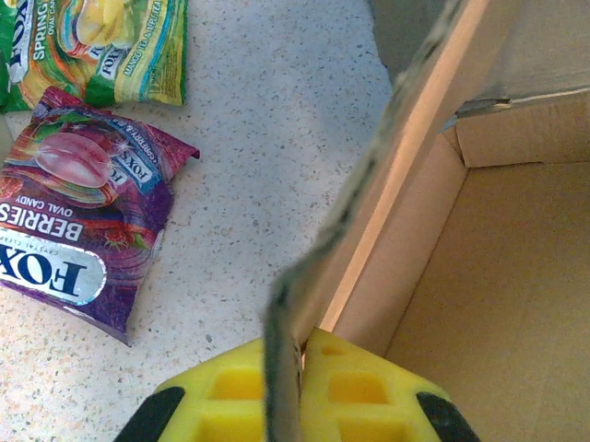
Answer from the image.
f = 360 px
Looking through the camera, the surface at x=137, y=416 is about 5.6 centimetres away.
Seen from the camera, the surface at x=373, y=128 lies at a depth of 27.6 centimetres.
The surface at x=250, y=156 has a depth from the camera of 27.4 centimetres.
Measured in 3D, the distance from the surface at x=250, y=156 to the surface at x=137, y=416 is 23.3 centimetres.
